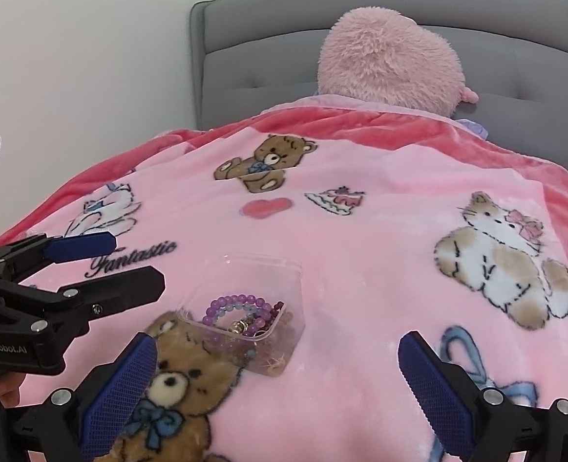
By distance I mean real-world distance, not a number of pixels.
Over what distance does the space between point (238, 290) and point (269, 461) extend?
0.204 meters

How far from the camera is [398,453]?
0.162 m

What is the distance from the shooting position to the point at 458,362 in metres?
0.219

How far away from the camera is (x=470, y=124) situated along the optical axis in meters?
0.651

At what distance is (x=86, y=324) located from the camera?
4.04 inches

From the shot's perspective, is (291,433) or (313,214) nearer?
(291,433)

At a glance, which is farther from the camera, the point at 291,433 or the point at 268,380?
the point at 268,380

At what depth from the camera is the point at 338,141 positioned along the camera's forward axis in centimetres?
62.7

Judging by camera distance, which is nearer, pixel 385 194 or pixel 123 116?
pixel 385 194

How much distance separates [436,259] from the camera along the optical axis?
32.6 centimetres

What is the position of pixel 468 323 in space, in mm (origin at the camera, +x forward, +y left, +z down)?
(247, -183, 88)

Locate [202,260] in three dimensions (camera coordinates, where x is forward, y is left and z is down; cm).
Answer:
(40.0, 11.1, 4.0)

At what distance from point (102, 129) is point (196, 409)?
103.9cm

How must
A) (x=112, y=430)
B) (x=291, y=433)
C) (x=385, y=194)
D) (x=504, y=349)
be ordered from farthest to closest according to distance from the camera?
1. (x=385, y=194)
2. (x=504, y=349)
3. (x=291, y=433)
4. (x=112, y=430)

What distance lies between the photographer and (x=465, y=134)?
0.571 metres

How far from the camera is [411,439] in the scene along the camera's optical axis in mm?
169

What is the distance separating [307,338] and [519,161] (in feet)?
2.060

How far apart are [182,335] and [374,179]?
414 mm

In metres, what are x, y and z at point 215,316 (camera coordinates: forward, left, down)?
(0.270, 0.065, 0.080)

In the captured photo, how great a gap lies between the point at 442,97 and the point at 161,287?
787 mm

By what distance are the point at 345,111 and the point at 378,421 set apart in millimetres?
671

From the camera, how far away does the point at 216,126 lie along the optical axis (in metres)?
1.162

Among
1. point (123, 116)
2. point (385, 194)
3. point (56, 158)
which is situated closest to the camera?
point (385, 194)
